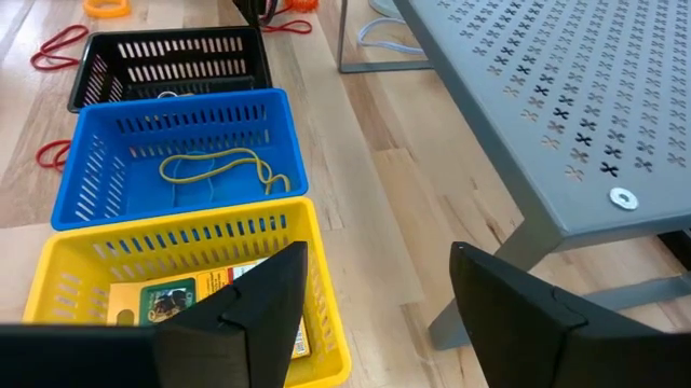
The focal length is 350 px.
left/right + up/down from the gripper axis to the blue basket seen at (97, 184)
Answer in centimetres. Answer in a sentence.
The in-plane displacement from the gripper axis to the blue basket seen at (97, 184) amounts to 18.8 cm to the left and 2.5 cm down.
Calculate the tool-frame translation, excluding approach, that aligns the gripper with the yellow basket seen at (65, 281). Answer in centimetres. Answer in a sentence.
It's 16.7 cm to the left and 5.8 cm down in the gripper's frame.
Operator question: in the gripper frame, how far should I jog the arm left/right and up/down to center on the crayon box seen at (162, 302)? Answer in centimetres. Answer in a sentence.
Aligning the claw with the crayon box seen at (162, 302) in the gripper's frame takes 12.8 cm to the left and 8.7 cm down.
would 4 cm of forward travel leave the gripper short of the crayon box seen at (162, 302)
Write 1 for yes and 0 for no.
1
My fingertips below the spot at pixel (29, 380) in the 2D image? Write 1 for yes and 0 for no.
0.
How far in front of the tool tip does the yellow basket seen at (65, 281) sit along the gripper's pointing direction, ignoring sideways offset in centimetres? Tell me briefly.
6.8 cm from the fingertips.
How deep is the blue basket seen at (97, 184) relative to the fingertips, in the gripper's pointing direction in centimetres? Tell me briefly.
Roughly 13.8 cm.
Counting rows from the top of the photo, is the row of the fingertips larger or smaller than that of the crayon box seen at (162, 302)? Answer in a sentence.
The row number is smaller for the fingertips.
